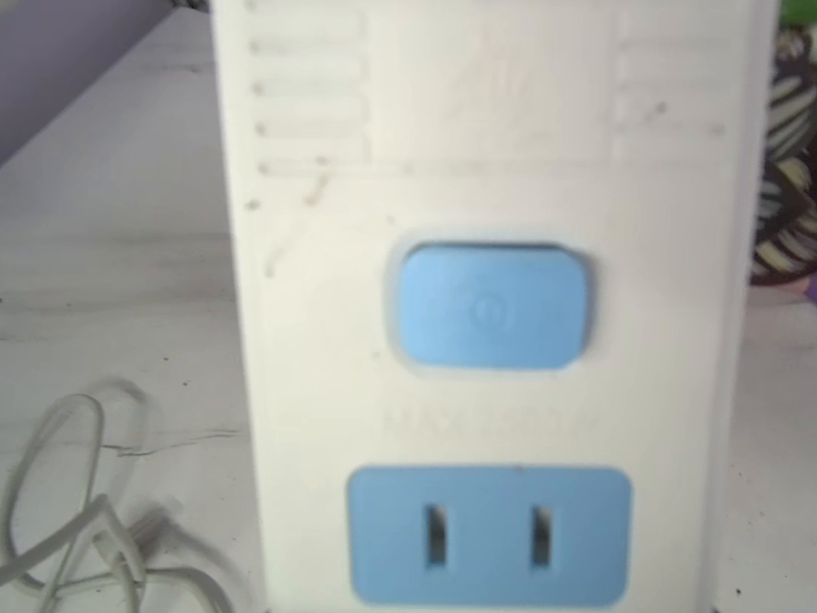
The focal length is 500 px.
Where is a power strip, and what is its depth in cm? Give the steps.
Position in the image: (494, 85)
Edge pixels: (242, 335), (739, 335)
Apparent size = 739 - 242 = 497 px
Actual size ~ 5.7 cm
Distance = focal length * actual size / apparent size = 500 * 5.7 / 497 = 5.7 cm
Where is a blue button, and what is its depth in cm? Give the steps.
Position in the image: (494, 305)
Edge pixels: (396, 305), (588, 308)
Apparent size = sqrt((588 - 396)**2 + (308 - 305)**2) = 192 px
Actual size ~ 2.1 cm
Distance = focal length * actual size / apparent size = 500 * 2.1 / 192 = 5.5 cm
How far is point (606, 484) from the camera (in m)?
0.060
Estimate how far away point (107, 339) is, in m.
0.435
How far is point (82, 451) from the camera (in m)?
0.389
